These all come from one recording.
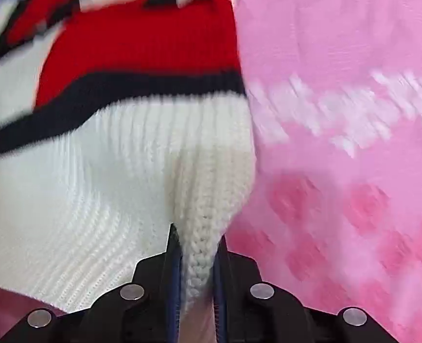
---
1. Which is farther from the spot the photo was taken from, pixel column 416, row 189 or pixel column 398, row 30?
pixel column 398, row 30
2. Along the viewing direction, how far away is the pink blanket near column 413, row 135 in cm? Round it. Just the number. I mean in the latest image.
21
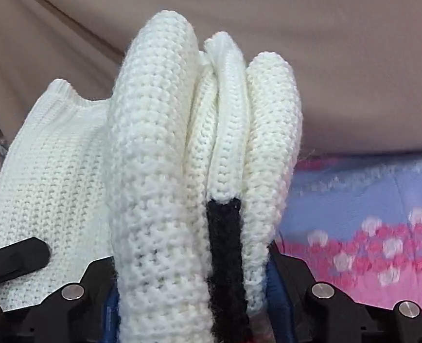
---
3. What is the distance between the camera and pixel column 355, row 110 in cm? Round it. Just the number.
48
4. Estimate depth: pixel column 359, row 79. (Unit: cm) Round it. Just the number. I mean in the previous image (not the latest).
24
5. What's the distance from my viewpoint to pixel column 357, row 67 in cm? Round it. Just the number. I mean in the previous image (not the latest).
25
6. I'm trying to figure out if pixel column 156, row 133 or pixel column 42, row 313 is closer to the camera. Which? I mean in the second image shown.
pixel column 42, row 313
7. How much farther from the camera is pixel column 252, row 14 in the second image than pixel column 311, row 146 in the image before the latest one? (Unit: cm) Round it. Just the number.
20
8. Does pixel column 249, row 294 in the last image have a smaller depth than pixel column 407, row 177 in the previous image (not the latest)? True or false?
True.
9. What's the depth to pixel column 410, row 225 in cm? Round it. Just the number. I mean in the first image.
18
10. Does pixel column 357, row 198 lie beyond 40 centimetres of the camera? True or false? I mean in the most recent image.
True.
